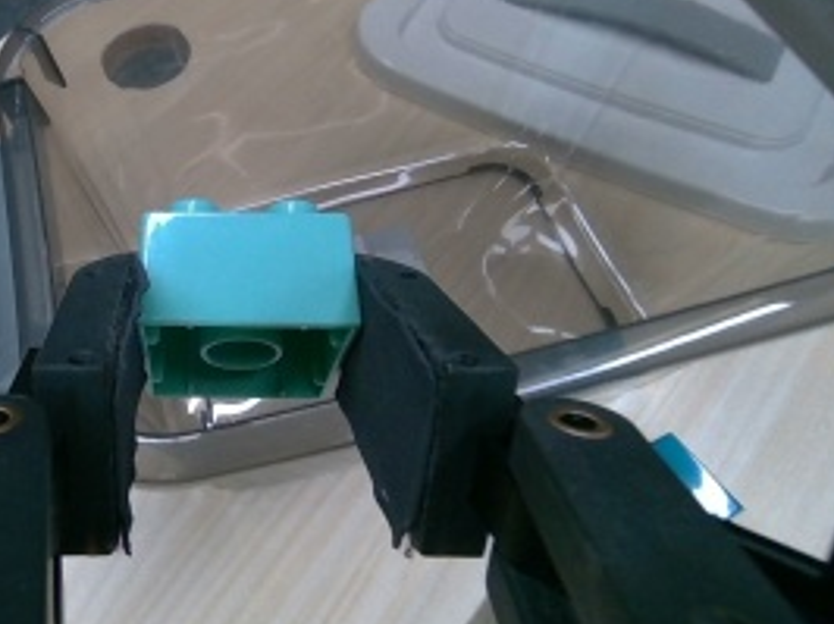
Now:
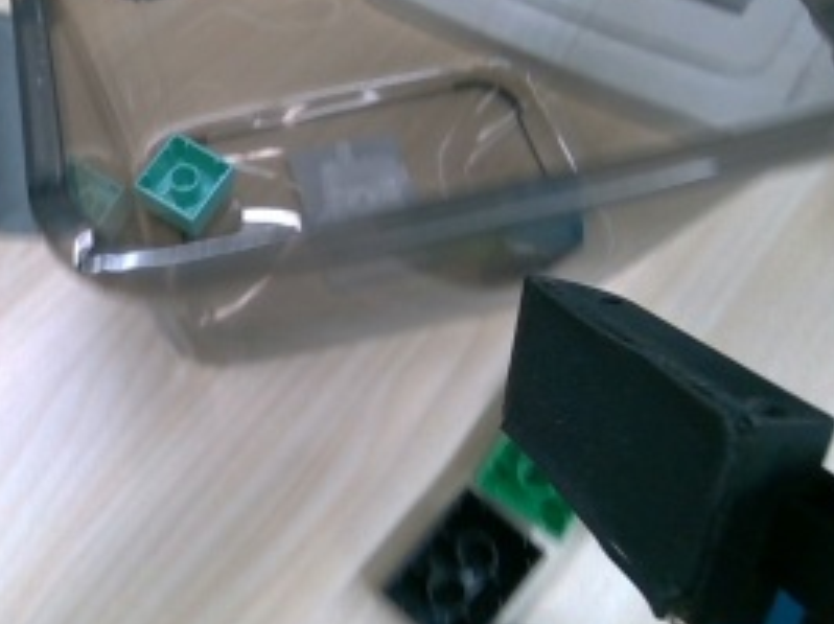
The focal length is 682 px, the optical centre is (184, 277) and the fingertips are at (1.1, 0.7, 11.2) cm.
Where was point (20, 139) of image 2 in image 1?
[10, 283]
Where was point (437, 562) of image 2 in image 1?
out of view
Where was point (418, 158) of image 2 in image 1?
[436, 250]
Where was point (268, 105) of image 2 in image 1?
[273, 197]
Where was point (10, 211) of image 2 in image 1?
[3, 375]
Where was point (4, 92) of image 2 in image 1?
out of view
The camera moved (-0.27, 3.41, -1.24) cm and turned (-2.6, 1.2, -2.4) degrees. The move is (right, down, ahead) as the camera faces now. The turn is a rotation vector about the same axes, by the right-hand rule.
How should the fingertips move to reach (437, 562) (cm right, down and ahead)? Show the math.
In image 1: out of view, so can't triangulate
Depth by eye ≈ 23.1 cm
Right of the camera ≈ 8.7 cm
Down from the camera ≈ 9.8 cm
From the fingertips = (right, down, depth) - fingertips = (8.7, 9.8, 23.1) - (1.1, 0.7, 11.2) = (7.6, 9.1, 11.9) cm
Between the fingers? no
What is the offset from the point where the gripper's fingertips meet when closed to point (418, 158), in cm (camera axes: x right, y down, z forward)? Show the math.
In image 1: (436, 250)
Lens distortion: small
With the camera's turn undone = (436, 250) rotated by (2.6, -1.2, 2.4) degrees = (422, 229)
Parallax in y = 229 - 158 = 71 px
Pixels from centre = 229 - 277 = -48 px
Depth = (focal length × move down - pixels from centre × move ahead) / parallax = (682 × 3.41 - (-48) × (-1.24)) / 71 = (2325.62 - 59.52) / 71 = 2266.1 / 71 = 31.9 cm
Right of the camera = (x - centre x) × depth / focal length = (418 - 184) × 31.9 / 682 = 10.9 cm
Down from the camera = (y - centre y) × depth / focal length = (158 - 277) × 31.9 / 682 = -5.6 cm
From the fingertips = (right, down, depth) - fingertips = (10.9, -5.6, 31.9) - (1.1, 0.7, 11.2) = (9.8, -6.3, 20.7) cm
Between the fingers? no
